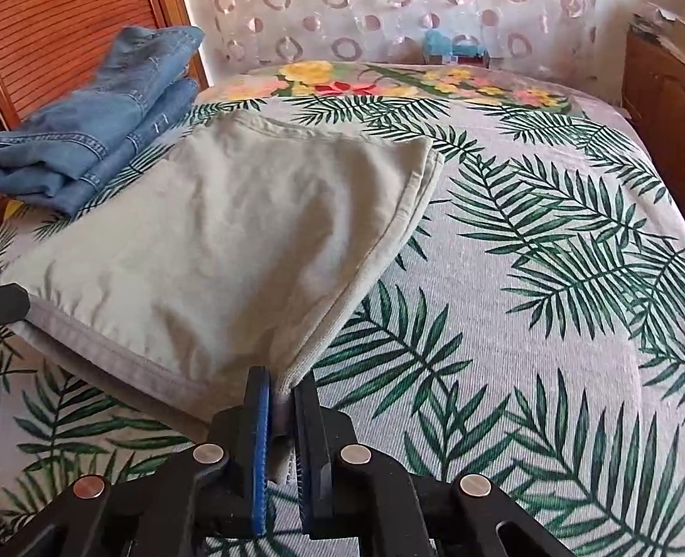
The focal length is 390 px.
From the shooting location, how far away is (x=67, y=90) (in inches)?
28.48

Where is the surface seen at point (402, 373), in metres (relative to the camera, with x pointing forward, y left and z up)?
(0.170, -0.027, -0.041)

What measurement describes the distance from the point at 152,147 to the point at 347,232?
28.4cm

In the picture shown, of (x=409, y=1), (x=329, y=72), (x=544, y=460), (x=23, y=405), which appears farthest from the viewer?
(x=409, y=1)

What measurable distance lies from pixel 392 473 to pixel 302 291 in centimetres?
9.5

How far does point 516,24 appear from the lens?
1.48 metres

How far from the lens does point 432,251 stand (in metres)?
0.22

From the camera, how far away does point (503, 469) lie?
13.6cm

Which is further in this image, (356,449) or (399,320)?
(399,320)

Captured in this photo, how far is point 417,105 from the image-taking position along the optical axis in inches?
14.23

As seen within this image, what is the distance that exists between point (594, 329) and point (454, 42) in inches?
75.02

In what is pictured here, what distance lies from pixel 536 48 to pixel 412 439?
2033 millimetres

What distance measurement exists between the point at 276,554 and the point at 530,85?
137.6 cm

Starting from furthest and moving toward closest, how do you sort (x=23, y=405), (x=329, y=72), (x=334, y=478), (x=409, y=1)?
1. (x=409, y=1)
2. (x=329, y=72)
3. (x=23, y=405)
4. (x=334, y=478)

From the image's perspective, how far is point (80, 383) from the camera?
17.7cm

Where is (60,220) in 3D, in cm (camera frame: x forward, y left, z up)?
(29.8, 25.8, 5.6)

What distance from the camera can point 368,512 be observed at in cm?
6.7

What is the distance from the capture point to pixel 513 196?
25.1cm

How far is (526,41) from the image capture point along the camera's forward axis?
1.51 meters

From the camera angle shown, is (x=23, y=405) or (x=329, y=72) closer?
(x=23, y=405)

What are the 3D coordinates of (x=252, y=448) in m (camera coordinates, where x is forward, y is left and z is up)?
(0.081, 0.019, -0.038)

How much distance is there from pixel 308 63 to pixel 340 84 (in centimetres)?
29.6

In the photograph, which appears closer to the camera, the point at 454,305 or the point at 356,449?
the point at 356,449
